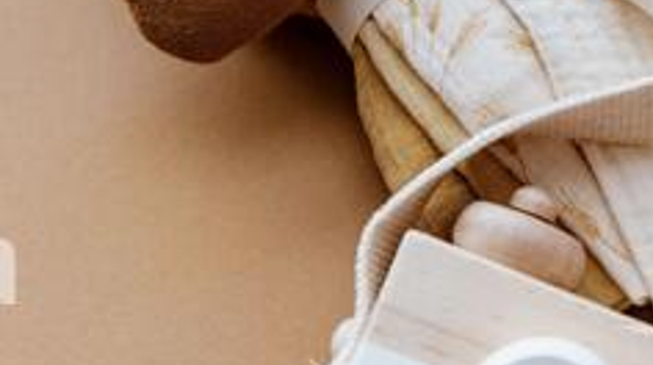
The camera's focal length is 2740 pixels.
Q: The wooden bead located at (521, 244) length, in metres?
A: approx. 0.030m
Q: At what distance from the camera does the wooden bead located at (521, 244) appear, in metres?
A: approx. 0.622m
